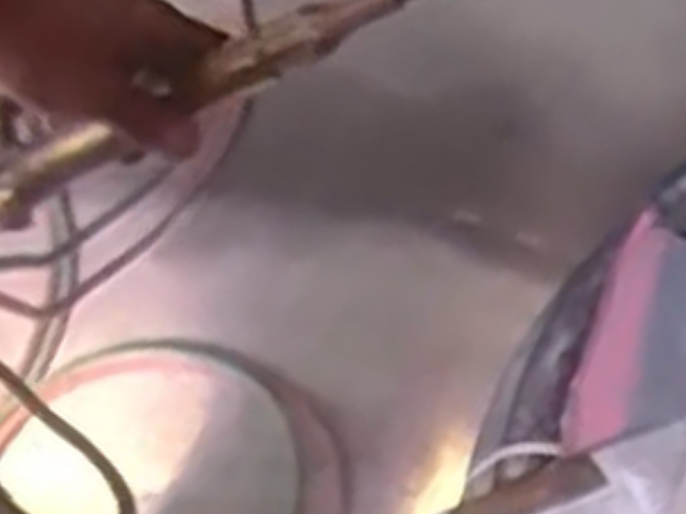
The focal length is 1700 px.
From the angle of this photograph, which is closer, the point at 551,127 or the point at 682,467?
the point at 682,467

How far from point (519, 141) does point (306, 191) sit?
25.5cm

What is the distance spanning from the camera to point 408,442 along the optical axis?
5.253 ft

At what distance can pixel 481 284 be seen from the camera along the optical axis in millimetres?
1741

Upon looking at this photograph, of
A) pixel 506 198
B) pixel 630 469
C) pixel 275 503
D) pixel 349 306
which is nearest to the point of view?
pixel 630 469

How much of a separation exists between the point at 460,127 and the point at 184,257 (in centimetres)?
39.7

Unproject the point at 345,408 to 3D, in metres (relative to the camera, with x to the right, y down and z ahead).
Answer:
(0.002, 0.147, 1.638)

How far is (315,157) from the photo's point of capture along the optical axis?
2027mm

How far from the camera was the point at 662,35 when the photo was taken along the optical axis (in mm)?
2117

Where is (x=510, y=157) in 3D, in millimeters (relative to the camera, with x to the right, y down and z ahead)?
(194, -115, 1984)

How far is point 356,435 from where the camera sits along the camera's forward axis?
161.3 cm

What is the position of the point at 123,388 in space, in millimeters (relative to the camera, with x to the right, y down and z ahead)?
(-218, 130, 1683)

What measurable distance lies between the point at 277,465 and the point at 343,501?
0.078 m

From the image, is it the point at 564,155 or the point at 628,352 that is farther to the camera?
the point at 564,155

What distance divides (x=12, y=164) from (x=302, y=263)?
37.87 inches

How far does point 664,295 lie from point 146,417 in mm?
1139

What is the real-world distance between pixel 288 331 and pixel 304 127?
0.389 m

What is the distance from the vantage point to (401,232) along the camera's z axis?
1836 millimetres

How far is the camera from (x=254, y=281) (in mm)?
1785

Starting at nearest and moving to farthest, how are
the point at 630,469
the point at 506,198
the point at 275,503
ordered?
1. the point at 630,469
2. the point at 275,503
3. the point at 506,198

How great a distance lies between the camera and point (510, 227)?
1.904 meters

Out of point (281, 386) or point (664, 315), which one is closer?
point (664, 315)

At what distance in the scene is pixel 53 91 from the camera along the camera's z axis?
2.474 feet
